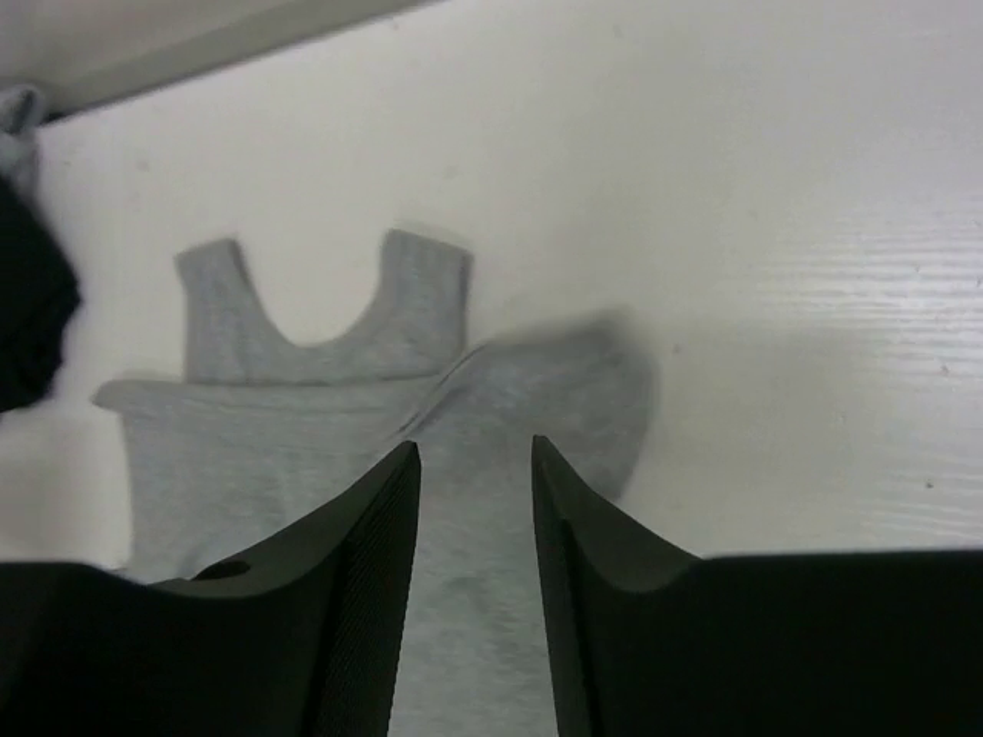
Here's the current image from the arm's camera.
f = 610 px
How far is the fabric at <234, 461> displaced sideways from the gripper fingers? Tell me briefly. 152 mm left or so.
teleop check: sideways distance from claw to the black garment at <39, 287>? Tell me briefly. Probably 319 mm left.
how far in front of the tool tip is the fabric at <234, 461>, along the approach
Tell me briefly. Roughly 114 mm.
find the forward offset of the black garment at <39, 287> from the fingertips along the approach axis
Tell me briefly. 243 mm in the pointing direction.
